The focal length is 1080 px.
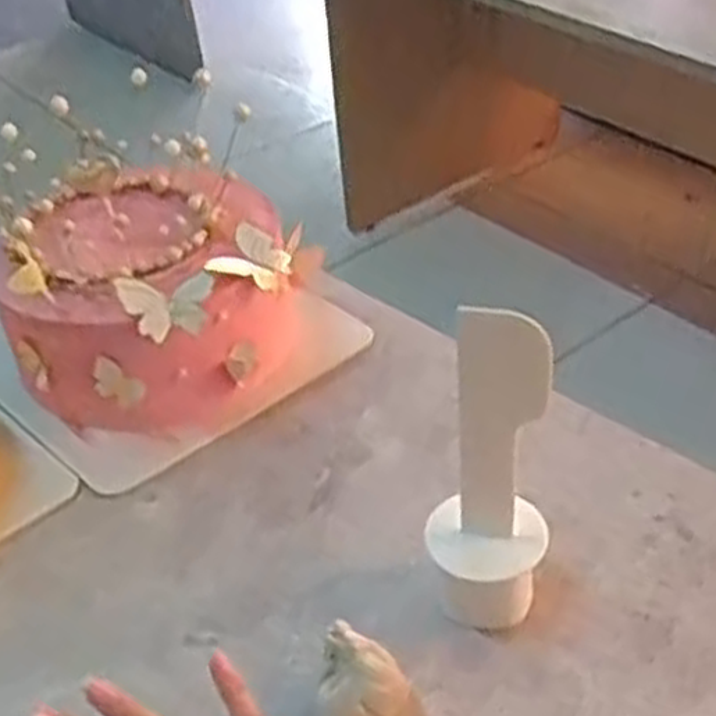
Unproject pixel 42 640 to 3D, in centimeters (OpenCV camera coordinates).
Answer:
(-15.5, 13.9, 53.3)

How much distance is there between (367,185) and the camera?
178.0cm

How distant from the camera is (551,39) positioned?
1.22 meters

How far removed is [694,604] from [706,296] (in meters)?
1.17

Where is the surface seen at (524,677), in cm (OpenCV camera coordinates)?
(7.9, 15.1, 49.7)

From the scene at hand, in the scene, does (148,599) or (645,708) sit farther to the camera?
(148,599)

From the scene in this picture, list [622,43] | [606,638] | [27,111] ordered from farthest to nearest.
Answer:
[27,111]
[622,43]
[606,638]

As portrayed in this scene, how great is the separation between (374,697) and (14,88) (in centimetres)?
186.5

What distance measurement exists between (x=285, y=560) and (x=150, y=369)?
0.470 ft

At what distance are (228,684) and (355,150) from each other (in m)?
1.35

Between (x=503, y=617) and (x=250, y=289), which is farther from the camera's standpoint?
(x=250, y=289)

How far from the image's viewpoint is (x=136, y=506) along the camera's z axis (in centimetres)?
60.2

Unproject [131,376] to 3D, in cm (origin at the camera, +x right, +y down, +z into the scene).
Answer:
(-12.9, 1.1, 62.6)

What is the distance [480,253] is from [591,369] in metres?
0.27

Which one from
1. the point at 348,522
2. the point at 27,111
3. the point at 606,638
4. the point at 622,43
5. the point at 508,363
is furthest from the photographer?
the point at 27,111

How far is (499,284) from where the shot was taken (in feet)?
5.63

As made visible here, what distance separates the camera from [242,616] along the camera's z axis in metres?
0.54

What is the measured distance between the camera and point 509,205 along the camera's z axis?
1.63 meters

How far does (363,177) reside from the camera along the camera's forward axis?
69.66 inches

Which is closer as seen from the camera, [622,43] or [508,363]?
[508,363]

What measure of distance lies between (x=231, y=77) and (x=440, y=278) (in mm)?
714

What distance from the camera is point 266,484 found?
61.1 cm

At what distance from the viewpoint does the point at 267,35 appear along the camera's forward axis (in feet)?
7.77
